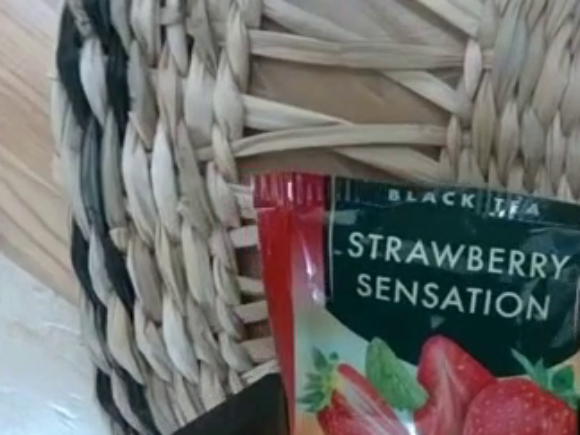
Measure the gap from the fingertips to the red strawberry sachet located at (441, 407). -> 0.020 metres
